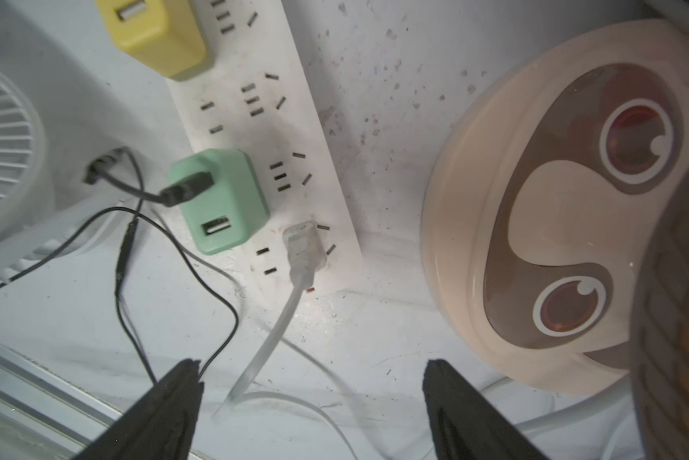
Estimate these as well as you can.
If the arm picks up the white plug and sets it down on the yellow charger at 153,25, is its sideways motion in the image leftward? yes
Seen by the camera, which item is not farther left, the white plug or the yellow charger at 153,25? the white plug
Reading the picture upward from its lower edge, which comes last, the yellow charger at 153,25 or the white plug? the yellow charger
